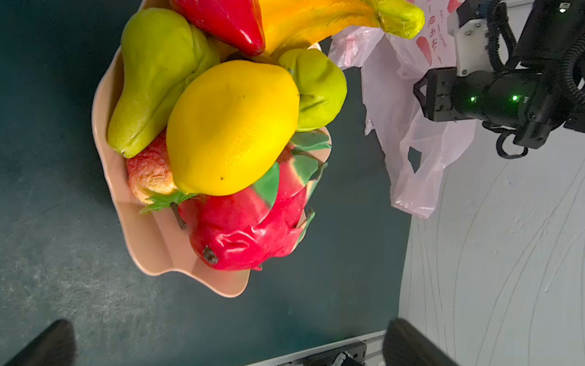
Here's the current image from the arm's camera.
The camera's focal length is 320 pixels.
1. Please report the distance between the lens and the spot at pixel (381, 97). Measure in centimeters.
Roughly 57.1 cm
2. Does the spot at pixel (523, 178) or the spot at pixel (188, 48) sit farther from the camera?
The spot at pixel (523, 178)
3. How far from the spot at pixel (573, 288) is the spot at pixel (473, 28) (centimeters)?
Roughly 51.5 cm
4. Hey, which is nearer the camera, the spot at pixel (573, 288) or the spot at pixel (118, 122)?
The spot at pixel (118, 122)
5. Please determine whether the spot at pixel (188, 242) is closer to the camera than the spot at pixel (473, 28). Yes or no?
Yes
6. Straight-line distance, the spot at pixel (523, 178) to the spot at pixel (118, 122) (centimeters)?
Roughly 81.4 cm
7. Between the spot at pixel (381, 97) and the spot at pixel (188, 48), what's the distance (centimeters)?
Roughly 45.8 cm
